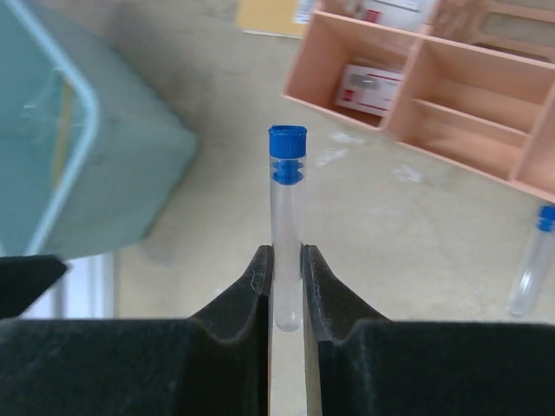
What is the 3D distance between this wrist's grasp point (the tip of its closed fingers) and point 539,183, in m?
0.195

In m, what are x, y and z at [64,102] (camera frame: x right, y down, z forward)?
(-0.281, -0.139, 0.508)

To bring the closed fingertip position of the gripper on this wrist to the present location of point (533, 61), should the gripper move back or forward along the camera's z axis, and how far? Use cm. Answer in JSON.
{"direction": "forward", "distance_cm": 4.5}

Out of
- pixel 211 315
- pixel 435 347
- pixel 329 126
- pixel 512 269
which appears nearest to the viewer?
pixel 435 347

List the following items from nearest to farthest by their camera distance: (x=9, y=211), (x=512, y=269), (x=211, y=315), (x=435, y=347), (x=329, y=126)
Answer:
1. (x=435, y=347)
2. (x=211, y=315)
3. (x=512, y=269)
4. (x=329, y=126)
5. (x=9, y=211)

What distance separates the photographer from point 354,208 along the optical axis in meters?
0.340

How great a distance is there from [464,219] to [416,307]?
0.271 feet

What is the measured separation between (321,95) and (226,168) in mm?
147

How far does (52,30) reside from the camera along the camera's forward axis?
14.80 inches

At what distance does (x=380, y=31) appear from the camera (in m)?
0.248

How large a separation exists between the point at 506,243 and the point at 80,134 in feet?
1.650

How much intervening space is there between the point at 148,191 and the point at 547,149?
1.196 ft

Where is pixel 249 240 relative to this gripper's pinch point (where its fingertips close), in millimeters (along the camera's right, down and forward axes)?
(-34, 17, 252)

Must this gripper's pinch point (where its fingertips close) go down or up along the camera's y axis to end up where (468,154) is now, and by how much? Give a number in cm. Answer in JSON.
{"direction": "up", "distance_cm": 5.8}

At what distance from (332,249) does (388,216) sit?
61 millimetres

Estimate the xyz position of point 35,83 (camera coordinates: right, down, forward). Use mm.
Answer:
(-323, -166, 514)

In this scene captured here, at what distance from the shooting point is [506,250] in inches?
10.84

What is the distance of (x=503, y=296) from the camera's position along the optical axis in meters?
0.276

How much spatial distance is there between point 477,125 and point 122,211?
1.126 feet

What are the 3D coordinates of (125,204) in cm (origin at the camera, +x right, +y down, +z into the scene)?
(-15.9, -0.4, 40.0)

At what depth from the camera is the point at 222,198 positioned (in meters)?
0.421

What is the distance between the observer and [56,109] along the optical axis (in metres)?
0.537

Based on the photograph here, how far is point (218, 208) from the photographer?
42.3cm

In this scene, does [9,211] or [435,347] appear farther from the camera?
[9,211]

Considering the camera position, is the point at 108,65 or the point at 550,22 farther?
the point at 108,65

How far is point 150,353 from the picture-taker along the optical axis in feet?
0.107

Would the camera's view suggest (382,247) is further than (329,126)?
No
